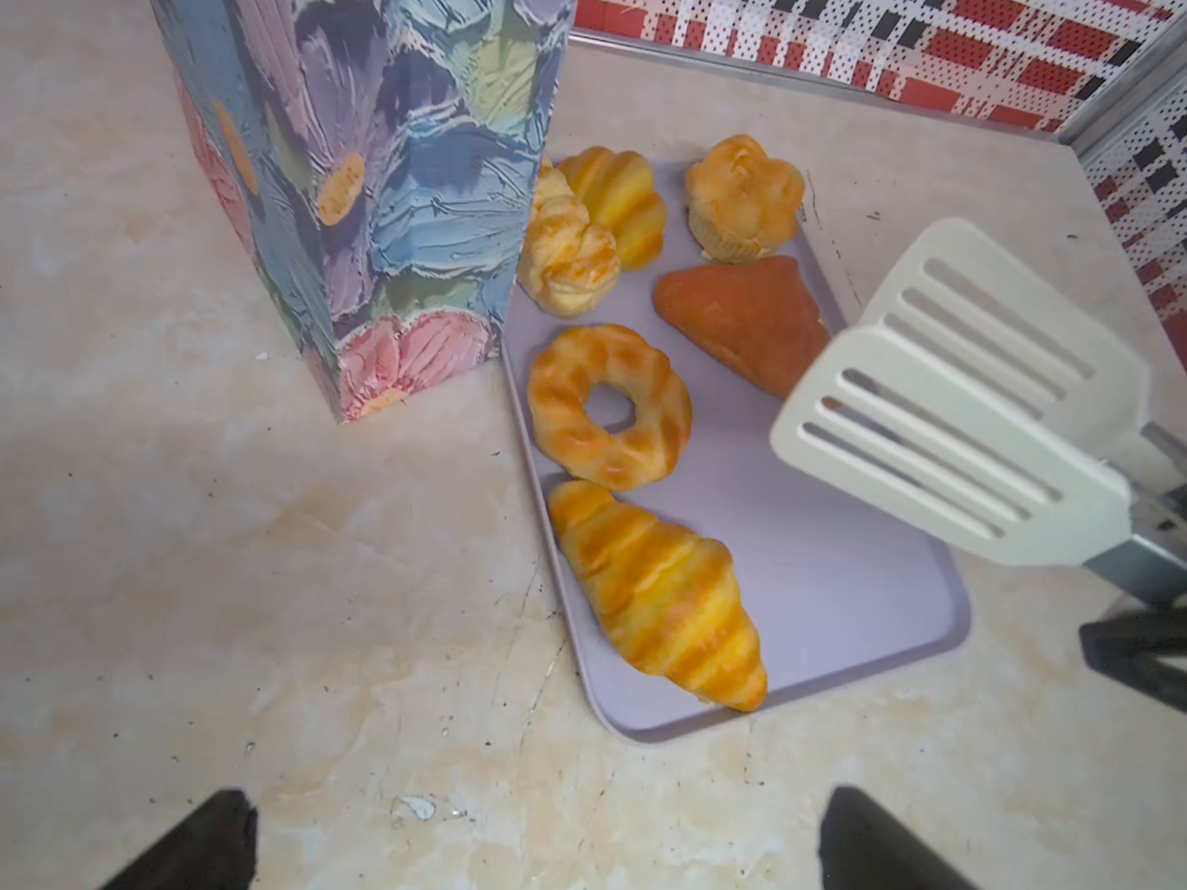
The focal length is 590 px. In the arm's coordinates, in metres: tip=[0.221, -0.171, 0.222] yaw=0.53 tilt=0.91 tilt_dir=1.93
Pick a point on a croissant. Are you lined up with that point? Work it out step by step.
Croissant: at (653, 573)
Where the gripper would land if it went straight down: (438, 794)
Gap right in the image ≈ 0.101 m
Gap up in the image ≈ 0.095 m
Image right, in the arm's axes = (cos(yaw), sin(yaw)) = (cos(0.53), sin(0.53)) = (0.863, 0.506)
Image up, in the arm's axes = (-sin(yaw), cos(yaw)) = (-0.506, 0.863)
Move = gap right × image right + gap up × image up = 0.101 × (0.863, 0.506) + 0.095 × (-0.506, 0.863) = (0.039, 0.133) m
New position = tip + move = (0.221, -0.171) + (0.039, 0.133) = (0.260, -0.038) m
Length of the move = √(0.039² + 0.133²) = 0.139 m
Lined up (within 0.02 m)? 0.139 ≥ 0.02, so no
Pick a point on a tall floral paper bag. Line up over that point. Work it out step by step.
Tall floral paper bag: at (364, 93)
Where the gripper would land if it went straight down: (438, 794)
Gap right in the image ≈ -0.047 m
Gap up in the image ≈ 0.193 m
Image right, in the arm's axes = (cos(yaw), sin(yaw)) = (cos(0.53), sin(0.53)) = (0.863, 0.506)
Image up, in the arm's axes = (-sin(yaw), cos(yaw)) = (-0.506, 0.863)
Move = gap right × image right + gap up × image up = -0.047 × (0.863, 0.506) + 0.193 × (-0.506, 0.863) = (-0.138, 0.143) m
New position = tip + move = (0.221, -0.171) + (-0.138, 0.143) = (0.083, -0.028) m
Length of the move = √((-0.138)² + 0.143²) = 0.199 m
Lined up to begin with (within 0.02 m)? 0.199 ≥ 0.02, so no
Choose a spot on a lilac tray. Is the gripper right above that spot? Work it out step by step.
Lilac tray: at (855, 598)
Where the gripper would land if it went straight down: (438, 794)
Gap right in the image ≈ 0.255 m
Gap up in the image ≈ 0.100 m
Image right, in the arm's axes = (cos(yaw), sin(yaw)) = (cos(0.53), sin(0.53)) = (0.863, 0.506)
Image up, in the arm's axes = (-sin(yaw), cos(yaw)) = (-0.506, 0.863)
Move = gap right × image right + gap up × image up = 0.255 × (0.863, 0.506) + 0.100 × (-0.506, 0.863) = (0.169, 0.215) m
New position = tip + move = (0.221, -0.171) + (0.169, 0.215) = (0.390, 0.044) m
Length of the move = √(0.169² + 0.215²) = 0.273 m
Lined up (within 0.02 m)? 0.273 ≥ 0.02, so no
